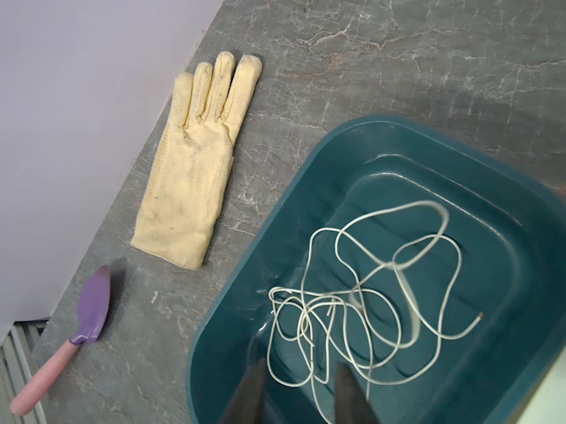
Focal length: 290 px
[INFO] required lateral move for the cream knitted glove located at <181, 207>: Left.
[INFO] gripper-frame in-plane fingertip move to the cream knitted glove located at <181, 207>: Left: 13.6 centimetres, then down: 5.9 centimetres.
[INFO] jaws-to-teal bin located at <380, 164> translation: Right: 6.9 centimetres, then up: 1.8 centimetres, then forward: 16.0 centimetres.
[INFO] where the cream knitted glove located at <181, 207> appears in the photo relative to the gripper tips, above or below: Above.
